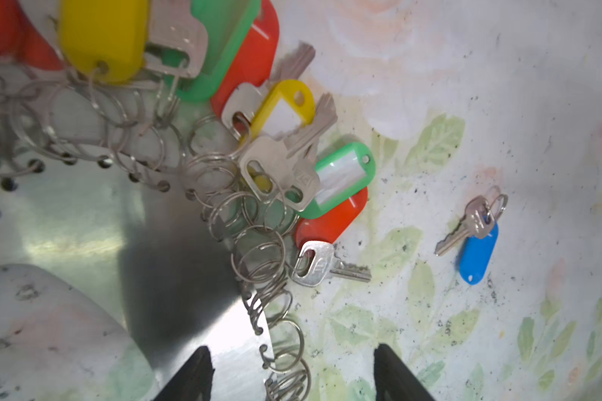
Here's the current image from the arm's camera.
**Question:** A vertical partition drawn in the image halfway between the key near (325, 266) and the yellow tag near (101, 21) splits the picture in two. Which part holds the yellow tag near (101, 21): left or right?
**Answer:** Left

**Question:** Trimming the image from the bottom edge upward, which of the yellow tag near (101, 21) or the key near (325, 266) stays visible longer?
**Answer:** The yellow tag

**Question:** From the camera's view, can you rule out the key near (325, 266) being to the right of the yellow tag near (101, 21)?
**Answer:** No

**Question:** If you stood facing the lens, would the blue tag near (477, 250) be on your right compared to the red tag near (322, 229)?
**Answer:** No

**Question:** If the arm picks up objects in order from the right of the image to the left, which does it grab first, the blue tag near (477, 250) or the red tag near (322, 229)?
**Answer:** The blue tag

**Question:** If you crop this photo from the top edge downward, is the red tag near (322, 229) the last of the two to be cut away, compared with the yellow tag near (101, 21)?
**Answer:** Yes

